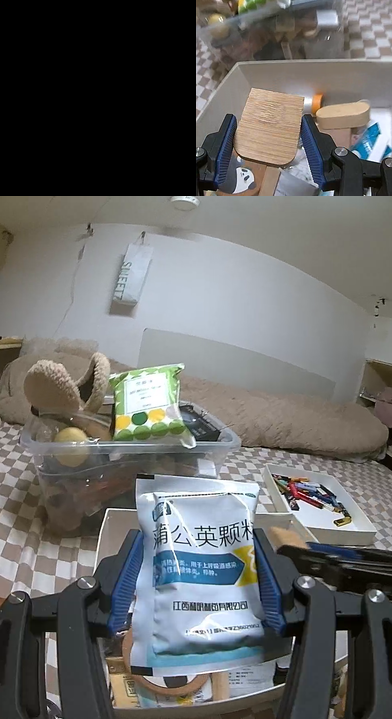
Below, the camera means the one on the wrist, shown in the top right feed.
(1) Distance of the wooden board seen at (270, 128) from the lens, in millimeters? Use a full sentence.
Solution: From where the picture was taken, the wooden board seen at (270, 128) is about 111 millimeters away.
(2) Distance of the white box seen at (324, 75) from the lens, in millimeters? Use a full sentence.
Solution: From where the picture was taken, the white box seen at (324, 75) is about 284 millimeters away.
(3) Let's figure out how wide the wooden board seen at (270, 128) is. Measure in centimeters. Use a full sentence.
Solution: The wooden board seen at (270, 128) has a width of 4 centimeters.
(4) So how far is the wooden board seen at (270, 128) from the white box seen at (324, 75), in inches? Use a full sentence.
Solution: distance from the wooden board seen at (270, 128) to the white box seen at (324, 75) is roughly 8 inches
